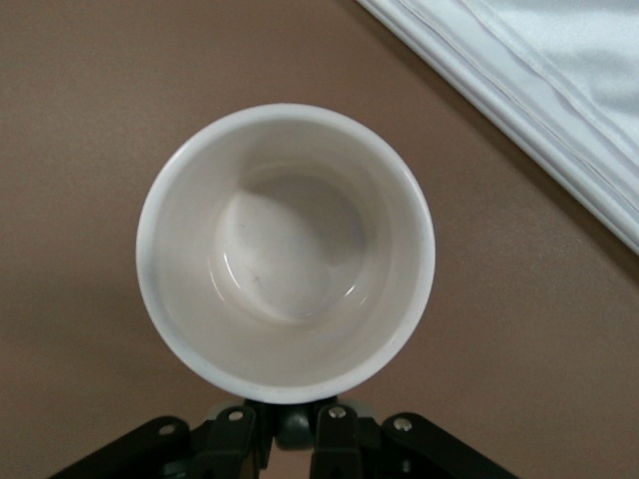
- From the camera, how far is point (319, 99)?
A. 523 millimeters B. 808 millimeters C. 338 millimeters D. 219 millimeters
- D. 219 millimeters
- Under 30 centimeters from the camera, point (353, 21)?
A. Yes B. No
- A. Yes
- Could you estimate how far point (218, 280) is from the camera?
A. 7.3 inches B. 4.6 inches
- A. 7.3 inches
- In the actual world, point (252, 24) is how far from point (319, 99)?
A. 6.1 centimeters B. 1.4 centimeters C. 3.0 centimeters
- A. 6.1 centimeters
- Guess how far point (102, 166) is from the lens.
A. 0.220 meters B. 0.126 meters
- A. 0.220 meters
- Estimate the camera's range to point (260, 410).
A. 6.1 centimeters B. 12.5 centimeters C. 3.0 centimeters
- B. 12.5 centimeters
